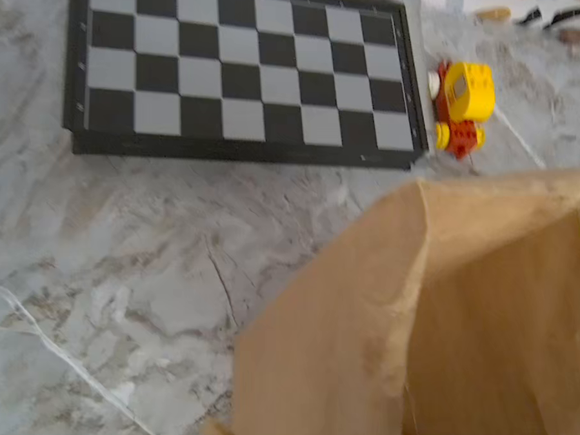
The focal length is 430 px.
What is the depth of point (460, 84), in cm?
47.2
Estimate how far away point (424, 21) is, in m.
0.561
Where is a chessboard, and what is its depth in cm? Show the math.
Location: (213, 65)
Opposite edges: (67, 52), (413, 69)
Size in pixels = √((413 - 67)² + (69 - 52)²) = 346 px
Actual size ≈ 34.8 cm
Depth = focal length · actual size / size in pixels = 430 · 34.8 / 346 = 43.2 cm
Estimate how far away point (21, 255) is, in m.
0.374
